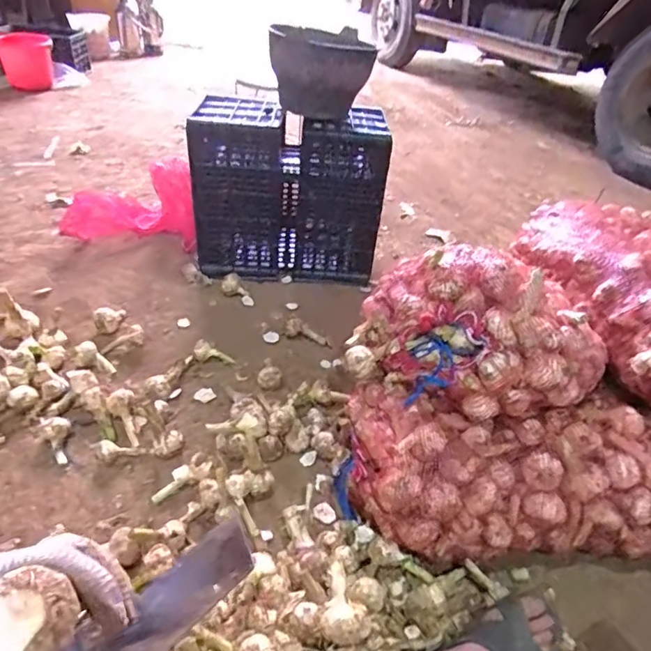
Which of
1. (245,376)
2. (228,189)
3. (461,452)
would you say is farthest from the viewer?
(228,189)

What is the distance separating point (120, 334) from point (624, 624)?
3.735 feet

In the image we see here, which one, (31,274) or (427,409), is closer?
(427,409)

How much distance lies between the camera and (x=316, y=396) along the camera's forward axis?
109.2cm

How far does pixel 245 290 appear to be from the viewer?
1.401 m

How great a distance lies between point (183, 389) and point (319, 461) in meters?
0.344

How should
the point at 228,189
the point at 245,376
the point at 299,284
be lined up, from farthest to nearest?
1. the point at 299,284
2. the point at 228,189
3. the point at 245,376

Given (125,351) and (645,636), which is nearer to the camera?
(645,636)

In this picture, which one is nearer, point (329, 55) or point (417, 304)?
point (417, 304)

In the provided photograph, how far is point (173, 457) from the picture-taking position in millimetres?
992

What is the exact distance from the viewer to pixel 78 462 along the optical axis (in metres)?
0.965

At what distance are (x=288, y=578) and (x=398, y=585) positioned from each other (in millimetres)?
166

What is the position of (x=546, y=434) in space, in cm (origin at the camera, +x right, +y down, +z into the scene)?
(34.9, 17.2, 81.4)

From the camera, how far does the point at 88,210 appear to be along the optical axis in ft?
5.103

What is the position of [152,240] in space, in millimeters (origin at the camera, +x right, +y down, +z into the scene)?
(-537, -265, 1600)

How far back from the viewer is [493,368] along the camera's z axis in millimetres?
767

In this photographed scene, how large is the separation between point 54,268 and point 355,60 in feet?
3.191

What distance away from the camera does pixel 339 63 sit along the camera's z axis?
1242 mm

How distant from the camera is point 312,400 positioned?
1087 millimetres

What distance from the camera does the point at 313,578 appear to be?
29.74 inches

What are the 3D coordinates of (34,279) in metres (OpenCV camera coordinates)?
(-0.774, -0.123, 1.373)

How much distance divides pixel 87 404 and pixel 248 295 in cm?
51.4

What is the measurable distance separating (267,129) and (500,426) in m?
0.918
